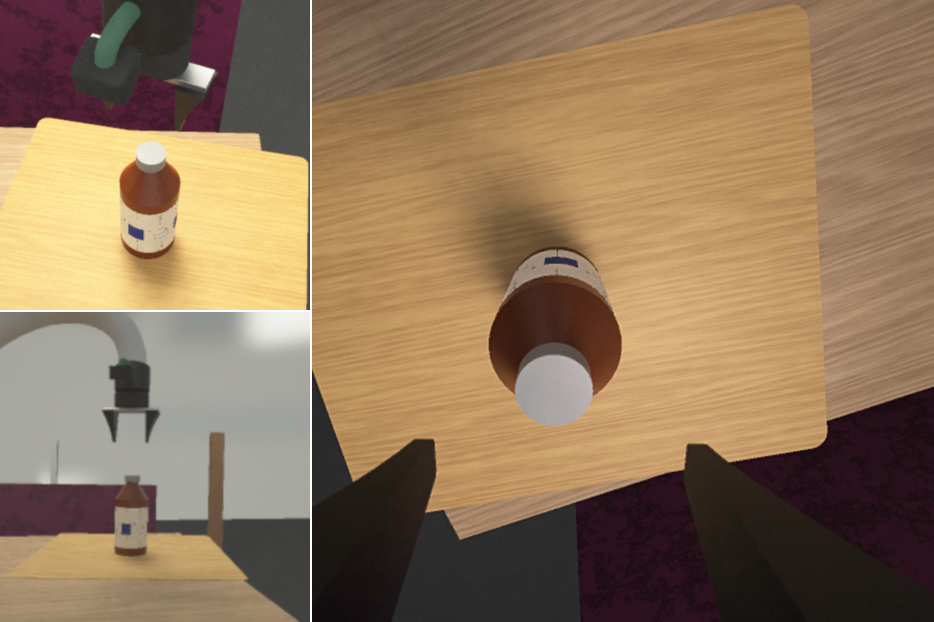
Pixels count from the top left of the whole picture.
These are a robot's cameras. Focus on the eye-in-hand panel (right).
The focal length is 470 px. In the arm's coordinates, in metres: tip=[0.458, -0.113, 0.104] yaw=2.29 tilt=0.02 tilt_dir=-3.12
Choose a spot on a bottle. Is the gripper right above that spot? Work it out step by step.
Bottle: pixel (556, 335)
Going straight down, the gripper lands at: (560, 357)
Gap right in the picture ≈ -0.002 m
Gap up in the picture ≈ 0.001 m
Picture right, in the arm's axes = (cos(yaw), sin(yaw)) = (cos(2.29), sin(2.29)) = (-0.659, 0.752)
Picture up, in the arm's axes = (-sin(yaw), cos(yaw)) = (-0.752, -0.659)
Move = gap right × picture right + gap up × picture up = -0.002 × (-0.659, 0.752) + 0.001 × (-0.752, -0.659) = (0.001, -0.002) m
Target = tip + move = (0.458, -0.113) + (0.001, -0.002) = (0.459, -0.115) m
Length of the move = √(0.001² + (-0.002)²) = 0.002 m
Lined up (within 0.02 m)? 0.002 < 0.02, so yes
